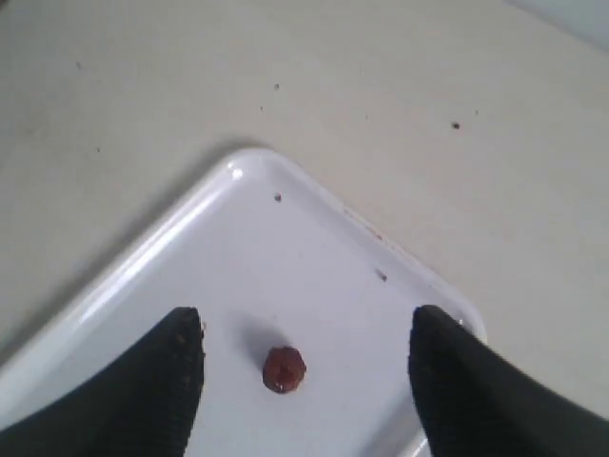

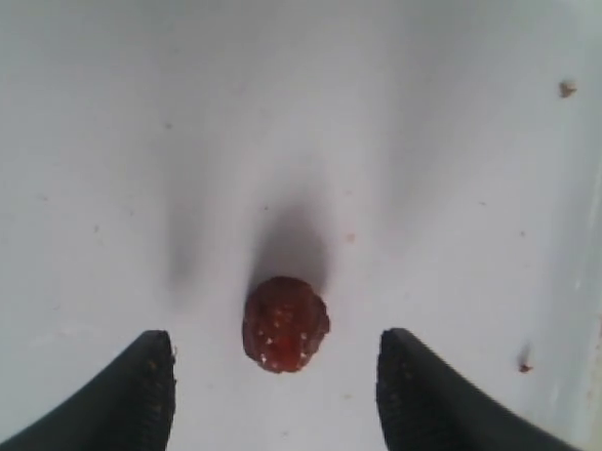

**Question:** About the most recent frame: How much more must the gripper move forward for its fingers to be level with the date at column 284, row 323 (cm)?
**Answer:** 0.6 cm

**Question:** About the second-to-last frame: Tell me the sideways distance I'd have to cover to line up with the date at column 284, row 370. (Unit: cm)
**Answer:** Left 1.0 cm

